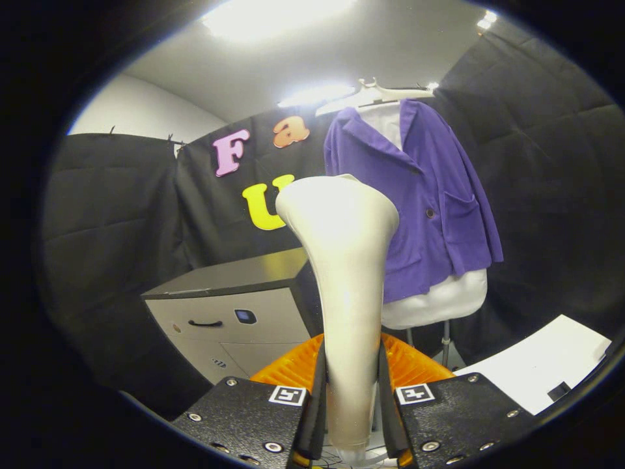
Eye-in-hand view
Distance of the cream-white garment steamer at (344, 273) relative to the purple jacket at (428, 195)? Roughly is fine. Tell me briefly. -> Somewhere around 411 millimeters.
how far away is the white mannequin torso at (441, 303) from the grey drawer cabinet at (233, 306)
Roughly is fine. Tell me briefly. -> About 454 millimeters, straight-line.
Camera distance of the purple jacket at (428, 195)? Roughly is fine. Tell me briefly. -> Around 422 millimeters.
what's the gap in depth from the white mannequin torso at (441, 303) to pixel (495, 352)
Roughly is fine. Answer in a sentence. -> Pixel (495, 352) is 240 millimeters farther back.
Find the distance between the grey drawer cabinet at (233, 306) and the camera. Roughly is fine. Tell me briefly. -> Maybe 359 millimeters.
Between pixel (301, 141) and pixel (508, 279), what's the distance? Roughly is fine. Tell me briefly. -> Just about 1338 millimeters.
how far away is pixel (194, 314) from pixel (471, 118)
Roughly is fine. Tell me briefly. -> 1409 millimeters or so.
With the cream-white garment steamer at (344, 273) as zero, what's the depth of pixel (194, 314)? Roughly is fine. Answer in a sentence. -> Depth difference is 281 millimeters.
